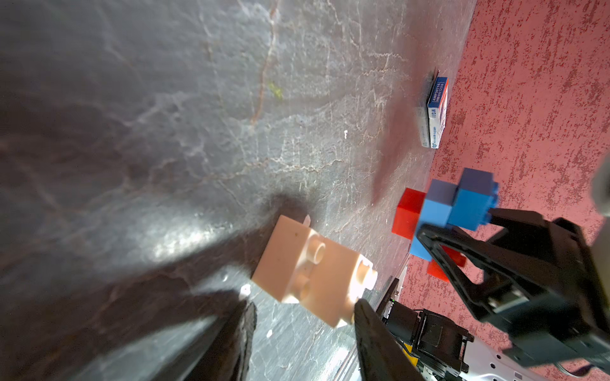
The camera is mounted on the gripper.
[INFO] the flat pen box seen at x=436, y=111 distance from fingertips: 367 millimeters
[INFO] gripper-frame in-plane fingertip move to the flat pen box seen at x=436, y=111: right by 214 millimeters / up by 37 millimeters
